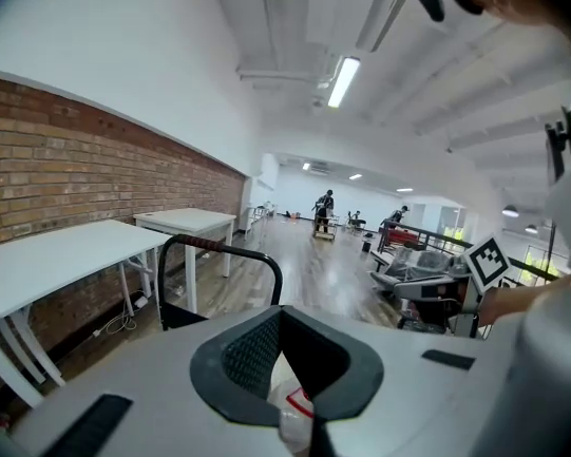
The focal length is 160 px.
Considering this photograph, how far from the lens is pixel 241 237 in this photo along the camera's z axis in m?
3.464

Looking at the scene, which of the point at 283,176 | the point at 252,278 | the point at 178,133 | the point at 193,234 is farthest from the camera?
the point at 283,176

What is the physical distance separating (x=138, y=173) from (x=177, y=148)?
0.521 m

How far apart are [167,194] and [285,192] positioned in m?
4.625

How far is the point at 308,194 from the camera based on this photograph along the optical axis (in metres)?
5.567

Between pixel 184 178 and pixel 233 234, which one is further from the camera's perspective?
pixel 233 234

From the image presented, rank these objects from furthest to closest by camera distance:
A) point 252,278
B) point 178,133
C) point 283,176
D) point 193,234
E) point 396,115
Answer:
point 283,176 > point 396,115 > point 252,278 > point 178,133 > point 193,234

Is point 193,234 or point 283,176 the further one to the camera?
point 283,176

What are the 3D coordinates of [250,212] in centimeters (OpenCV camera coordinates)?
(-83.5, -38.4, 376.1)

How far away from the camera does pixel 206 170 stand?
1.917 meters

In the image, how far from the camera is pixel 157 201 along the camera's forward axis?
1180 mm

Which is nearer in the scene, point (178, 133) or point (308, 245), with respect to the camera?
point (178, 133)

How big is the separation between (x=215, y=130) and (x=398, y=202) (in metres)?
5.880

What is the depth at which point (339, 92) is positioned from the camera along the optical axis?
1963 millimetres

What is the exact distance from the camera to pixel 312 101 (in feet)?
8.366

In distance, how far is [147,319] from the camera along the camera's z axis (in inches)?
34.61

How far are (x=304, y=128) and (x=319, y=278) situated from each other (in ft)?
10.866

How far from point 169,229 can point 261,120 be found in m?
3.533

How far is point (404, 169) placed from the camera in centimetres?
336.1

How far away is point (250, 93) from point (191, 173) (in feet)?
6.550

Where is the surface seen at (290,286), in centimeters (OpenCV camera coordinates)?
(6.9, 72.0, 190.5)

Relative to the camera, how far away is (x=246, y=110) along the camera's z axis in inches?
93.30

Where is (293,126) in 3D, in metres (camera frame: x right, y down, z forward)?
(0.221, -2.441, 3.438)
